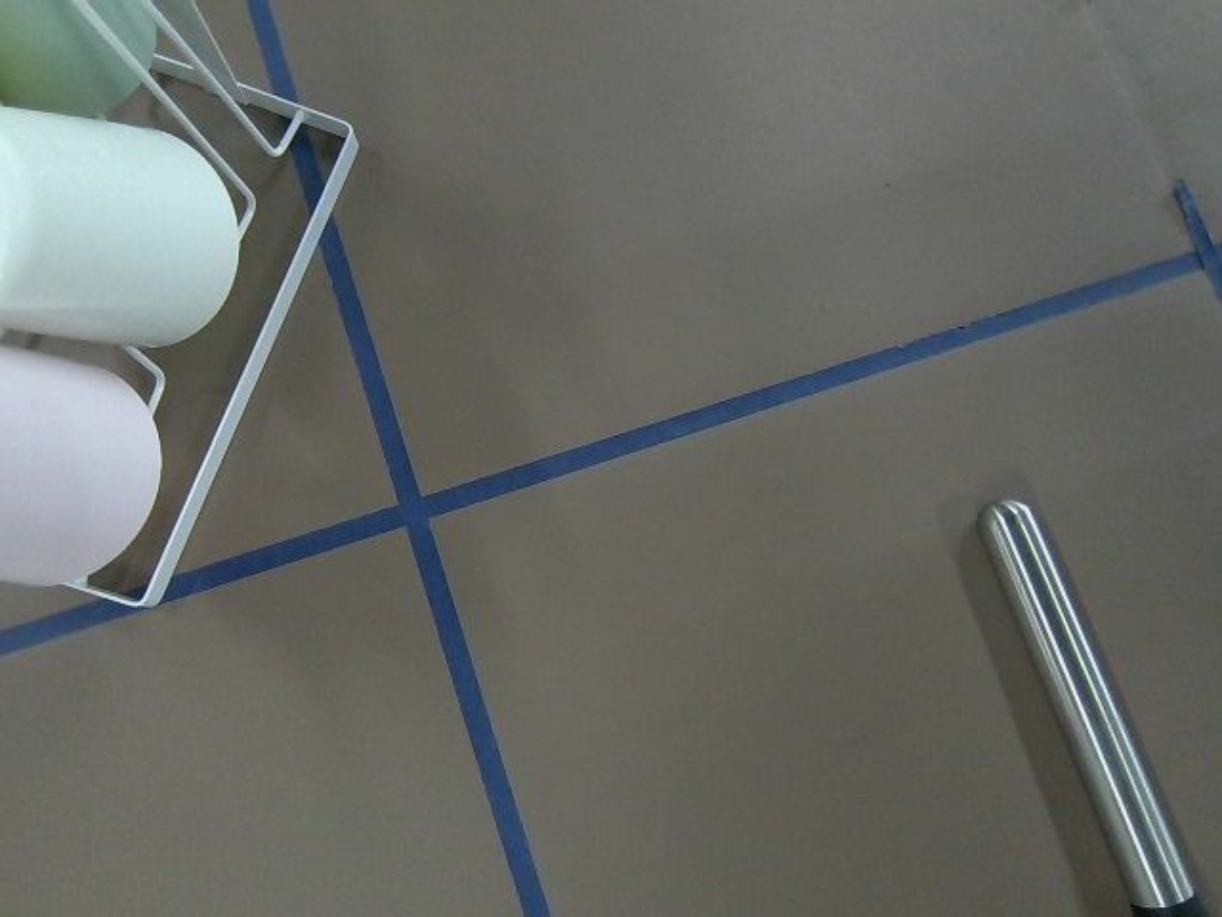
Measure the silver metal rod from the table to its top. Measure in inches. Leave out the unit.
0.6

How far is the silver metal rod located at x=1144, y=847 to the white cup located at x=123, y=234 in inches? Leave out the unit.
17.4

